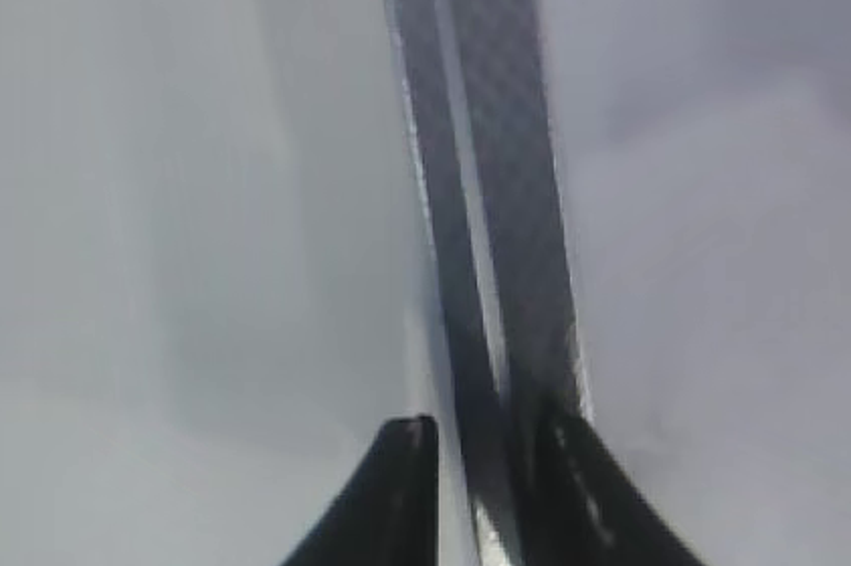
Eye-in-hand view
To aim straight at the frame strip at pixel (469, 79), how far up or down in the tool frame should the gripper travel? up by 51 mm
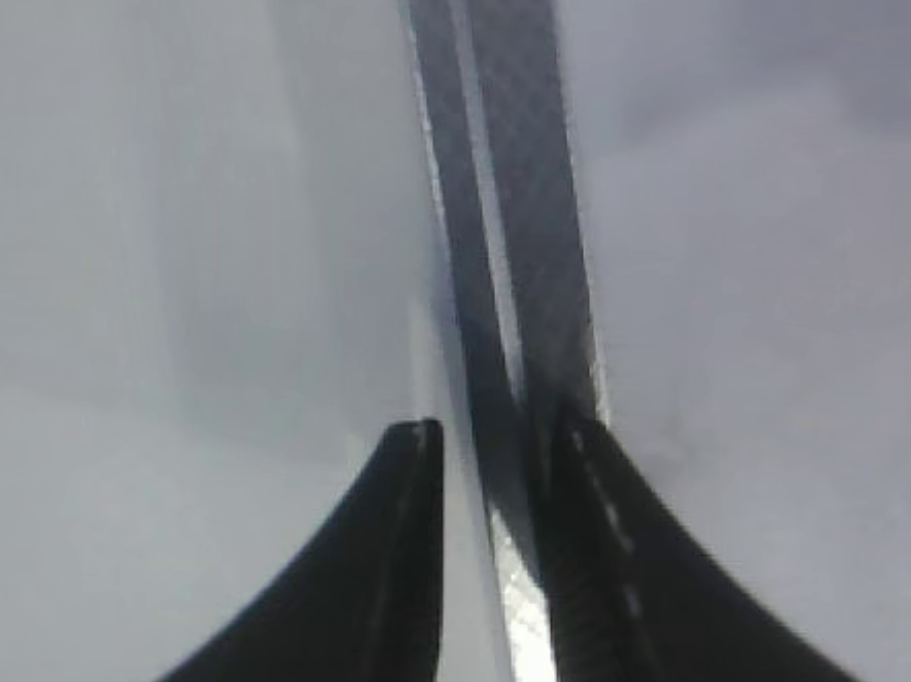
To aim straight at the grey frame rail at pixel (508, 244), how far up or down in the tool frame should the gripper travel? up by 32 mm
